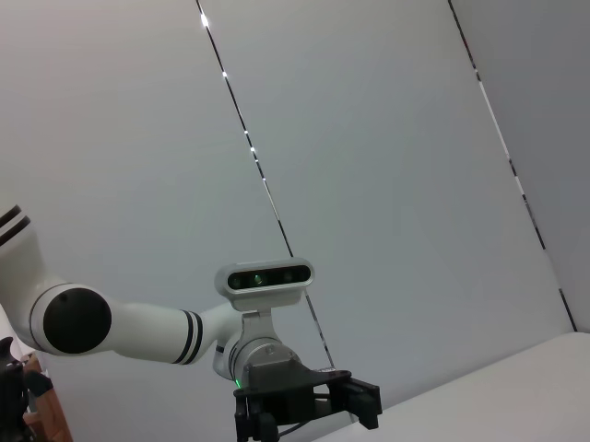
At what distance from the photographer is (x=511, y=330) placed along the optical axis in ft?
3.053

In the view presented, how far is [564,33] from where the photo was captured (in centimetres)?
69.9

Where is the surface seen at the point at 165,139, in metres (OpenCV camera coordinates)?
(-0.211, -0.129, 0.869)

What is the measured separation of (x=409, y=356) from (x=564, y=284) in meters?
0.278

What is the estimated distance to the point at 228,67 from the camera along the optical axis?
2.904 ft

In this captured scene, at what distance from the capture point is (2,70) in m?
0.839

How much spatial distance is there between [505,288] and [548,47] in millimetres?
390

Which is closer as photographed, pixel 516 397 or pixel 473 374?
pixel 516 397

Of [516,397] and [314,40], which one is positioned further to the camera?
[314,40]

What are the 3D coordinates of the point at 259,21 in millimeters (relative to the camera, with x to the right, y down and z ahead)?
(-67, -319, 892)

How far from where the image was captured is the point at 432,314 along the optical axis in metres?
0.918

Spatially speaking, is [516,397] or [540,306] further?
[540,306]

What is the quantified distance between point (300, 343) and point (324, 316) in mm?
57

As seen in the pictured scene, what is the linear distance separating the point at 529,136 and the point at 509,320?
303mm

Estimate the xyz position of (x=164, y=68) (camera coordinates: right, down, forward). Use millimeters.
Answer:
(-212, -239, 871)

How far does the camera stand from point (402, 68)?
916mm

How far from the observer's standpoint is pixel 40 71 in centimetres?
84.6

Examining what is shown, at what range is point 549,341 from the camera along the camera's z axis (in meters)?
0.932

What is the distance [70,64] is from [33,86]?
0.063 metres

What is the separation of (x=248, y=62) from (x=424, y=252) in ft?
1.375

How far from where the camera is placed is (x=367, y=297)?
908 mm
